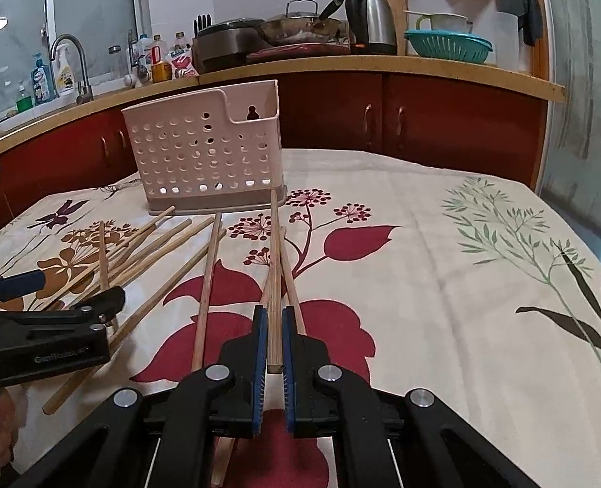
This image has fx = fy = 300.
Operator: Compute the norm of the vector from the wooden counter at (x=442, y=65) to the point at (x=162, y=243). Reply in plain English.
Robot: Looks like 605 mm.
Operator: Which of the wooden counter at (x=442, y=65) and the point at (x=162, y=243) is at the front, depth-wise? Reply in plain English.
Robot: The point at (x=162, y=243) is closest.
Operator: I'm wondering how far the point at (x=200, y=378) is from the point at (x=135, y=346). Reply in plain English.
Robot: It comes to 141 mm.
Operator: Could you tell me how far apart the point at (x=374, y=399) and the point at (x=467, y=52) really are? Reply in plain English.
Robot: Around 951 mm.
